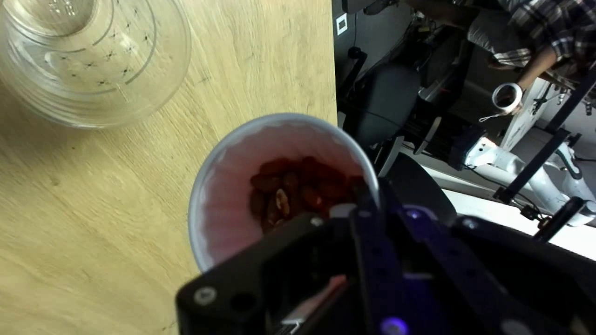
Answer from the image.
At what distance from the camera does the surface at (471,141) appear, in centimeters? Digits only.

202.5

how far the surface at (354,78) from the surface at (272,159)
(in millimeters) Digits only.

1888

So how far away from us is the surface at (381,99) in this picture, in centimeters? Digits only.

155.3

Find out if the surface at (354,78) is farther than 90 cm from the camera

yep

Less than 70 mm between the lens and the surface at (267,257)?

nope

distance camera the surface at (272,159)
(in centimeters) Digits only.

18.6

